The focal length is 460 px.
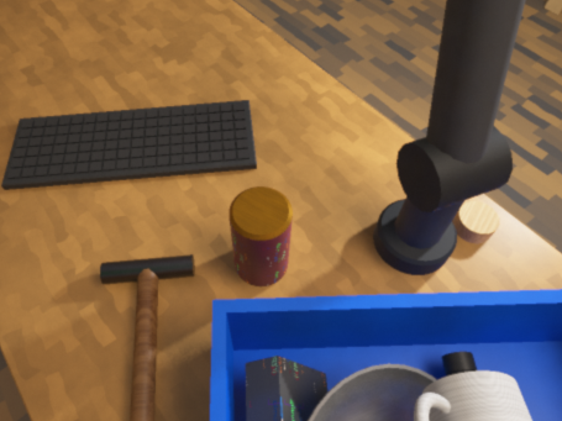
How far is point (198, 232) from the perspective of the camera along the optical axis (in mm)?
595

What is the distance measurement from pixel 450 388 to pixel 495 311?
0.11m

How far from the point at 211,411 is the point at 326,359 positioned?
0.579 feet

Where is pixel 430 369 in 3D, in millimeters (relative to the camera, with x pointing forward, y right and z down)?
(511, 158, 170)

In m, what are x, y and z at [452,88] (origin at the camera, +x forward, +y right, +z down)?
(0.388, 0.140, -0.101)

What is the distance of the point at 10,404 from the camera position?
1.15 meters

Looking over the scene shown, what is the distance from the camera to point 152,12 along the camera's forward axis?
0.85 metres

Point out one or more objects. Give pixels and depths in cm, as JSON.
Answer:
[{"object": "can", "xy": [261, 235], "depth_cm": 45.7}, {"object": "keyboard", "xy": [131, 145], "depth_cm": 65.4}, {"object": "hammer", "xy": [145, 356], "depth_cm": 48.3}]

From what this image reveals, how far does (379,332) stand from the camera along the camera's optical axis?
482 mm

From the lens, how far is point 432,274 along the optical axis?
575 mm

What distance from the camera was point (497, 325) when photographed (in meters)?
0.48

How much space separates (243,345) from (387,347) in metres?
0.16

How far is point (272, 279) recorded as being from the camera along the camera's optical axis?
543mm

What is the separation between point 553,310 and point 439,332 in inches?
4.09

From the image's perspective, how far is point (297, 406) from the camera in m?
0.42
